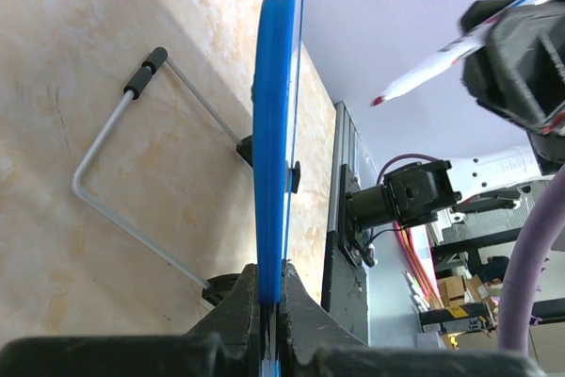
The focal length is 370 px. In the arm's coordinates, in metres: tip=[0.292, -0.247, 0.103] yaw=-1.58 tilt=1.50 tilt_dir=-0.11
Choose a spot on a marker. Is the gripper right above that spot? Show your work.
Marker: at (469, 42)
Spot straight below the gripper: (126, 314)
Gap right in the image ≈ 0.032 m
Gap up in the image ≈ 0.114 m
Image right, in the arm's axes = (cos(yaw), sin(yaw)) = (cos(-1.58), sin(-1.58)) = (-0.009, -1.000)
Image up, in the arm's axes = (-sin(yaw), cos(yaw)) = (1.000, -0.009)
Move = gap right * image right + gap up * image up = 0.032 * (-0.009, -1.000) + 0.114 * (1.000, -0.009) = (0.114, -0.033) m
New position = tip + move = (0.292, -0.247) + (0.114, -0.033) = (0.406, -0.280) m
Length of the move = sqrt(0.114^2 + (-0.033)^2) = 0.119 m
Lined up (within 0.02 m)? 0.119 >= 0.02, so no
